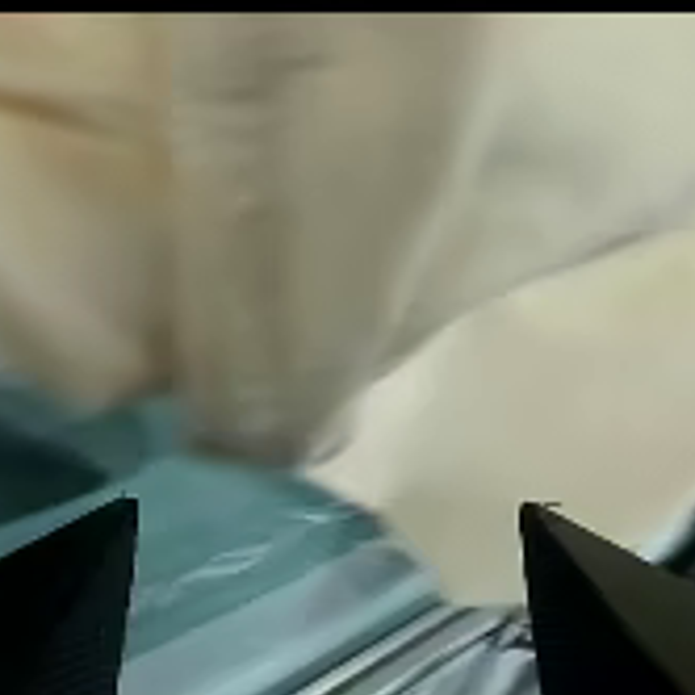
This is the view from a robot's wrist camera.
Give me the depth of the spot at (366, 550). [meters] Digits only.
0.252
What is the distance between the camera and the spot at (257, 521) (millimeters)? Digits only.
210
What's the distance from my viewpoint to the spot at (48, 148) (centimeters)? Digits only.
12.6
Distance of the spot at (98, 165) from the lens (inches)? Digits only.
5.2
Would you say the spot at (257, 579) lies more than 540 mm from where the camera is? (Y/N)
N
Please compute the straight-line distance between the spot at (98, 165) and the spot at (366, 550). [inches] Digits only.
5.8
